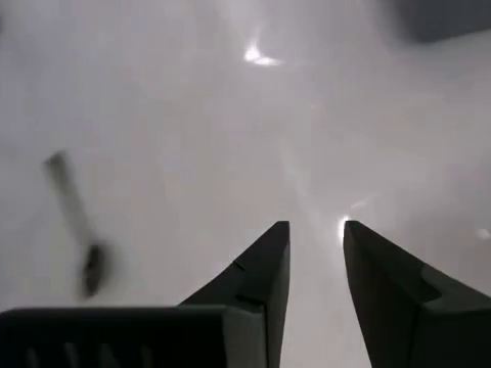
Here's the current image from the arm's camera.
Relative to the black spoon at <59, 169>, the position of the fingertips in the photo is lower.
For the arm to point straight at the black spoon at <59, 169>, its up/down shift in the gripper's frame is 2.2 in down.
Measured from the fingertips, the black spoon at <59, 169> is 14.4 in away.
